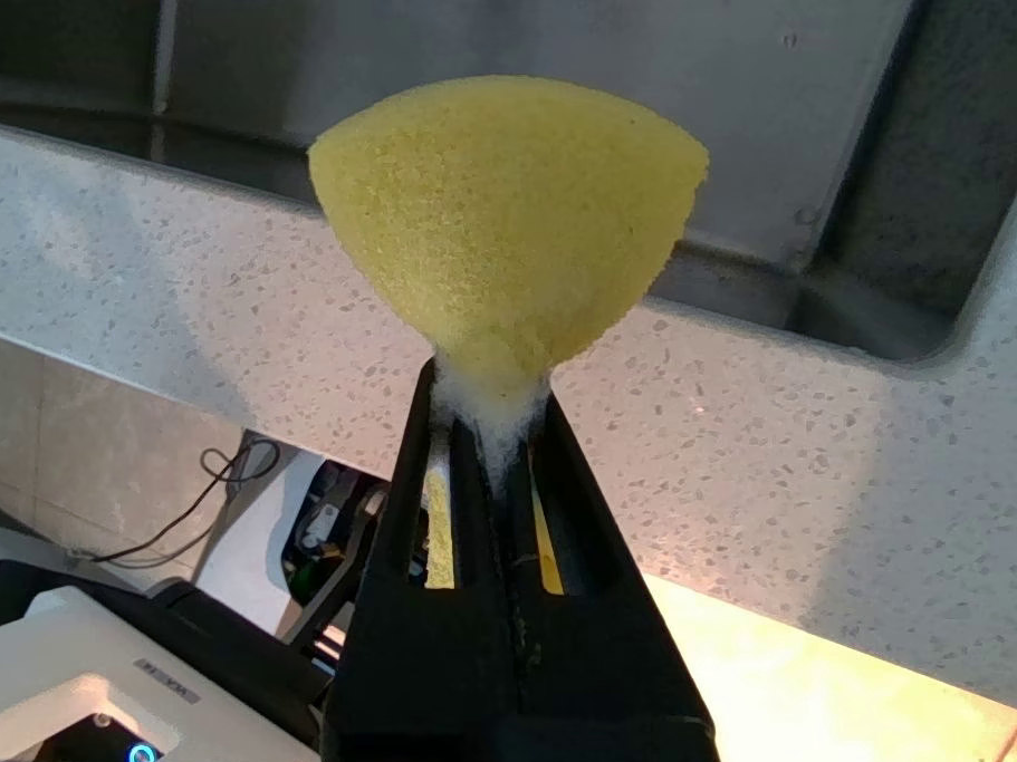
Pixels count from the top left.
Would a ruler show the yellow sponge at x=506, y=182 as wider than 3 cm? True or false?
true
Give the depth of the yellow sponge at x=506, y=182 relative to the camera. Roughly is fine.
9 cm
